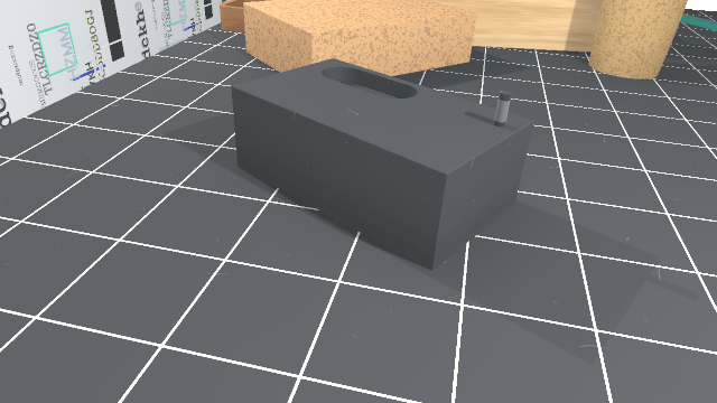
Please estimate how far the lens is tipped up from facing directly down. 59°
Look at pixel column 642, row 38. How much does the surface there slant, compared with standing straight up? 2°
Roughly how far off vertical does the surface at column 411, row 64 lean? 0°
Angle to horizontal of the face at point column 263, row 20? 90°
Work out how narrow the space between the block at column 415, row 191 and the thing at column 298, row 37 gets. 3.1 in
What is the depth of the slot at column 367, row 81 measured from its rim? 0.4 in
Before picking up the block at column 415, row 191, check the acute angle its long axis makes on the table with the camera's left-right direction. 41°
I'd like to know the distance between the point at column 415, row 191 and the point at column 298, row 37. 10.0 in
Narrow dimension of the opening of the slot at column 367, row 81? 1.1 in
